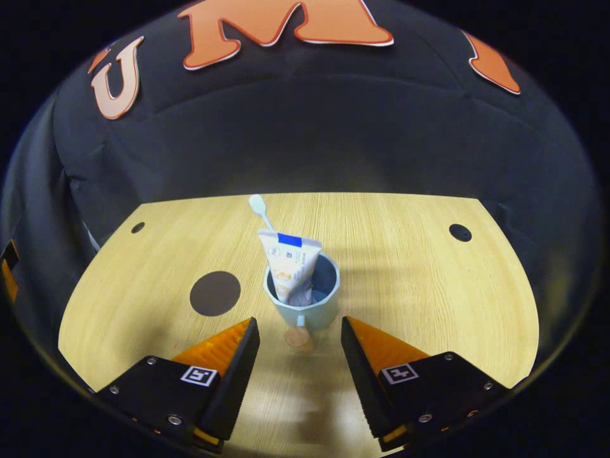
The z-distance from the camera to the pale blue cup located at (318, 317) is 0.20 m.
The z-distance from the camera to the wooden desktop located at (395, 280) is 0.29 m.
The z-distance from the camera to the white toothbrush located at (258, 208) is 0.19 m.
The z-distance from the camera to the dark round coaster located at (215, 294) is 0.30 m.
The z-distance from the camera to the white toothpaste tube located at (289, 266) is 0.16 m.
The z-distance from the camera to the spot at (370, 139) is 0.34 m.
